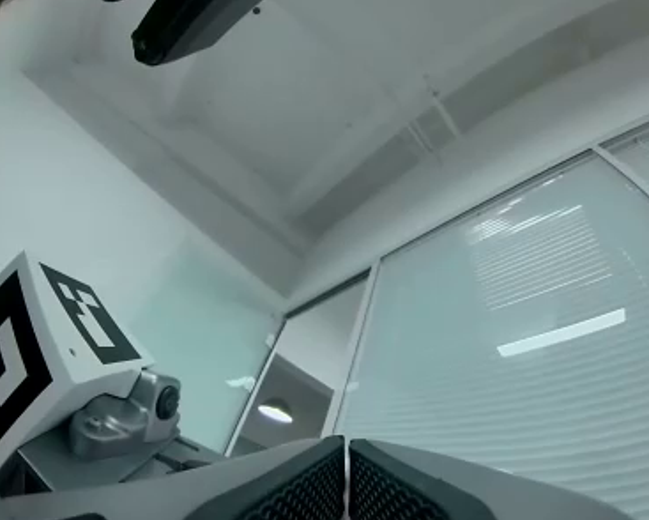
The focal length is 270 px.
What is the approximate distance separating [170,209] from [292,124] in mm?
1150

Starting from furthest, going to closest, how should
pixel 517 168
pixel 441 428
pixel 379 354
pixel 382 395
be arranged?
pixel 517 168 > pixel 379 354 > pixel 382 395 > pixel 441 428

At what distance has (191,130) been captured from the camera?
2340 mm

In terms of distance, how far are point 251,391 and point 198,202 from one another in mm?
1544

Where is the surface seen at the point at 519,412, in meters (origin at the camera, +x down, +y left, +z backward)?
(0.302, -0.396, -0.406)

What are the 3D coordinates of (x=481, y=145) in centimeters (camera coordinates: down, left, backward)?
(-71.6, -92.8, -142.9)

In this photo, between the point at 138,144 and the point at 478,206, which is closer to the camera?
the point at 478,206

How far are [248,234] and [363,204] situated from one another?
1030mm

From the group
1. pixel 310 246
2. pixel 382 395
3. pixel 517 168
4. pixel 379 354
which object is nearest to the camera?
pixel 382 395

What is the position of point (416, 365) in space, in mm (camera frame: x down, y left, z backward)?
(308, -271, -718)

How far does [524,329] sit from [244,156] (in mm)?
2541

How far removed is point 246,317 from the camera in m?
1.734

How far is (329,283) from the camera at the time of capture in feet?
5.385

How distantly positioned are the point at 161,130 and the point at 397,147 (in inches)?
79.71

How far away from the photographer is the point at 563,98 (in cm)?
111.0

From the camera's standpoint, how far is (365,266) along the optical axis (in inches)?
56.91

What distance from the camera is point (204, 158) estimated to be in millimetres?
2314

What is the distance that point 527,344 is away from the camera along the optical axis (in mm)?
499

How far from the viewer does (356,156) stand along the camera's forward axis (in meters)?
2.080

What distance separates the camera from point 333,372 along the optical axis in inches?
82.37

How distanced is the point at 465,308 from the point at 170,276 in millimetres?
1603

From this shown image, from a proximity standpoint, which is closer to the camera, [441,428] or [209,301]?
[441,428]
